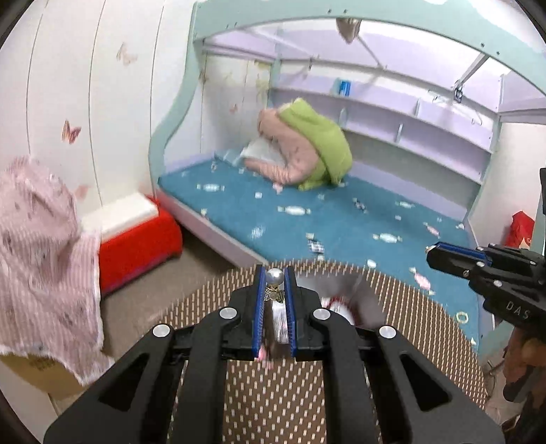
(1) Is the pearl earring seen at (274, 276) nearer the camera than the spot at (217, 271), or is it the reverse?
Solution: the pearl earring seen at (274, 276)
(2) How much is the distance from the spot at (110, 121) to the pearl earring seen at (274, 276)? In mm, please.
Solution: around 1298 mm
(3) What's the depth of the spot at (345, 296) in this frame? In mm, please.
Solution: around 322 mm
